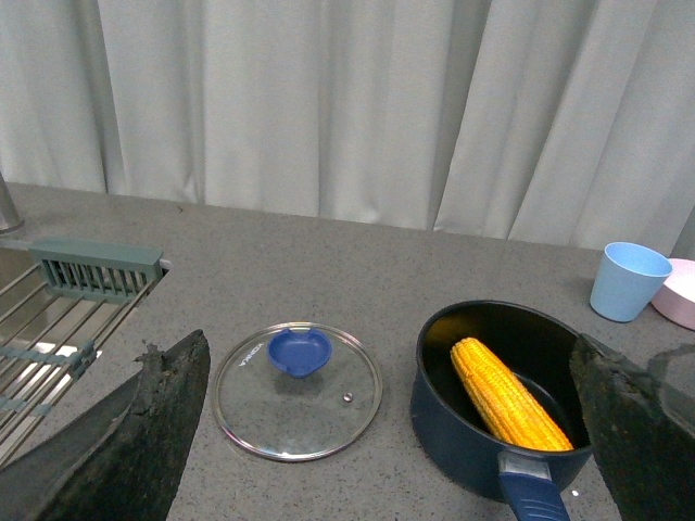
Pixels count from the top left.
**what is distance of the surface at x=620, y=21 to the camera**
approximately 52.9 cm

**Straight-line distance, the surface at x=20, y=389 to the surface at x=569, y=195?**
approximately 76.7 cm

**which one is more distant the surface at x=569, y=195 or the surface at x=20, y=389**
the surface at x=569, y=195

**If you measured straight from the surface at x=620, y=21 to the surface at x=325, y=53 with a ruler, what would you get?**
approximately 37.7 cm

